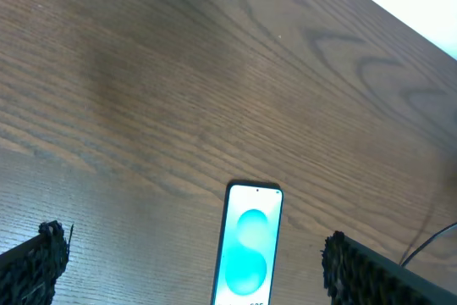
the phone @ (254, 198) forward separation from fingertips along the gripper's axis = 19.6cm
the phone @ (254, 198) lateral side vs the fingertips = right
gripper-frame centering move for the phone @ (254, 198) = right by 7.0cm, down by 11.8cm
